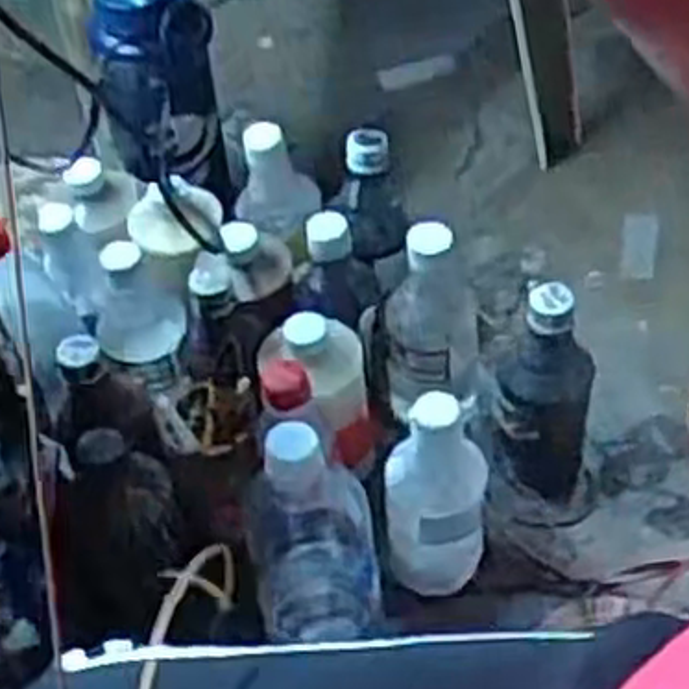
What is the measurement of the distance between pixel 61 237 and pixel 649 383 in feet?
1.543

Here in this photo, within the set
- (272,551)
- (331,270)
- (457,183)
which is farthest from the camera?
(457,183)

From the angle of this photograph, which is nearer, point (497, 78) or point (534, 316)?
point (534, 316)

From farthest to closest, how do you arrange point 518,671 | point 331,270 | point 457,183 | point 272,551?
1. point 457,183
2. point 331,270
3. point 272,551
4. point 518,671

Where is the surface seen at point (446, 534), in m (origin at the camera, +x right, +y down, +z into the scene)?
(0.067, 0.126, 0.836)

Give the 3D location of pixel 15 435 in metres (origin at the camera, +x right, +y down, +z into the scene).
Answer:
(-0.229, 0.063, 0.893)

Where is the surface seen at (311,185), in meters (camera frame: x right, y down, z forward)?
(-0.026, -0.124, 1.007)

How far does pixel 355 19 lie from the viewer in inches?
51.59

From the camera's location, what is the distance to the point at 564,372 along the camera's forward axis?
87.3 centimetres

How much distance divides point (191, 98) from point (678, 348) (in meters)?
0.440

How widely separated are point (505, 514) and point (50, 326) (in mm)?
359

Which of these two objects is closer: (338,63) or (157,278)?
(157,278)

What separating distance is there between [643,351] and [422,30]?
1.506ft

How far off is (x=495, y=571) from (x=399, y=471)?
0.446 ft

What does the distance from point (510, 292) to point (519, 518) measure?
0.234 meters

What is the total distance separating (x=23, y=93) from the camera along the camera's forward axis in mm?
1126

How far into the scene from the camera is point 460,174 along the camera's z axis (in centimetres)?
121.1

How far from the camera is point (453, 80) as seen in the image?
1.313 metres

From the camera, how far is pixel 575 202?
46.26 inches

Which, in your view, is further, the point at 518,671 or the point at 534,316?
the point at 534,316

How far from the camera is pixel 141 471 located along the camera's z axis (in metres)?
0.845

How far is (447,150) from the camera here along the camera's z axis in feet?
4.041

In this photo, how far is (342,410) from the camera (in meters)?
0.915
